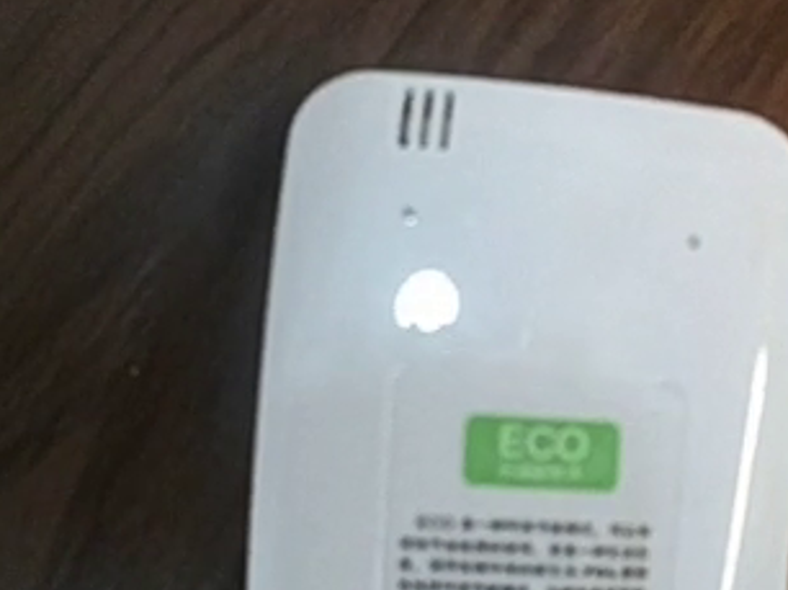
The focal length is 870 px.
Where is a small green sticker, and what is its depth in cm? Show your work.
Location: (539, 454)
Edge pixels: (467, 449), (619, 457)
Size in the image = √((619 - 467)² + (457 - 449)²) = 152 px
Real size ≈ 1.4 cm
Depth = focal length × real size / size in the image = 870 × 1.4 / 152 = 8.0 cm
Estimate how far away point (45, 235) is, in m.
0.094
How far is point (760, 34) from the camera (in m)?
0.102
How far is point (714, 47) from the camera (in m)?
0.102
